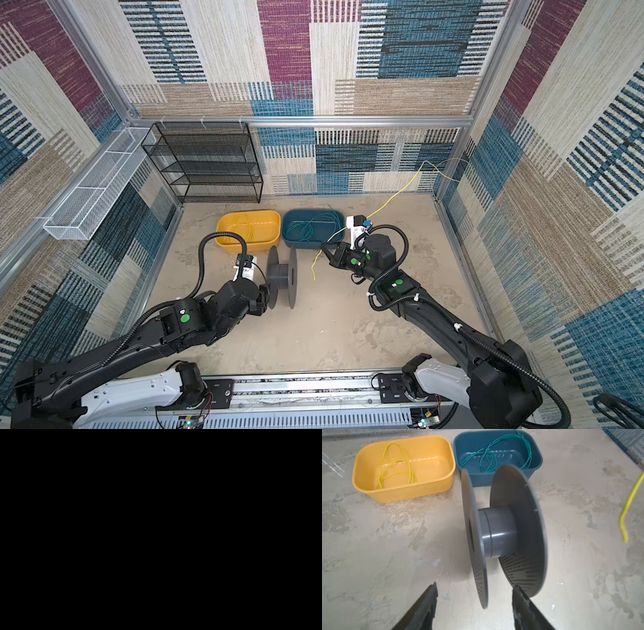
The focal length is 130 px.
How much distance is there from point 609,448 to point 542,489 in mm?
377

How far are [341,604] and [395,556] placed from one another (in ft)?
0.398

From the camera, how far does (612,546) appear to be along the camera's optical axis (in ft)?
1.171

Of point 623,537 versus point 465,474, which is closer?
point 465,474

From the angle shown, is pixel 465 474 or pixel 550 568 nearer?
pixel 465 474

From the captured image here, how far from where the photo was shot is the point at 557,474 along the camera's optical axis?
1.419 ft

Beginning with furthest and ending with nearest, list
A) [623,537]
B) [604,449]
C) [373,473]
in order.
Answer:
1. [604,449]
2. [623,537]
3. [373,473]

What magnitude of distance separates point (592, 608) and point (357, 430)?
85.0 centimetres

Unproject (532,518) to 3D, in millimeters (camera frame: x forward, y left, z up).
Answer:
(131, -49, 11)

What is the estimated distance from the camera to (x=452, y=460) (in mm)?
348

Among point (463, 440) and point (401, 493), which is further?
point (463, 440)

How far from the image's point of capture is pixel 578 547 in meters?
0.345

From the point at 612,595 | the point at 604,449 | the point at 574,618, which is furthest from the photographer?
the point at 604,449

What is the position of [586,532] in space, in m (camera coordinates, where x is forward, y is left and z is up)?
(0.364, -0.281, -0.004)

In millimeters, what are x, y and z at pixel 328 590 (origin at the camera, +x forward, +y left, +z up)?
(243, 317, -118)

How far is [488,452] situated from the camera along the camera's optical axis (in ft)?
1.365

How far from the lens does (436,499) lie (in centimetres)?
34.5

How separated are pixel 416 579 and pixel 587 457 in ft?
2.216

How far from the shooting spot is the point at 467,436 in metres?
0.369

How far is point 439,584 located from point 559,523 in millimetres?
344

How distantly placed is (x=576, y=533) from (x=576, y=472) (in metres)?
0.223

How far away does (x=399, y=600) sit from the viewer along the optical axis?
255 millimetres

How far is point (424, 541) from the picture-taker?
0.990 feet
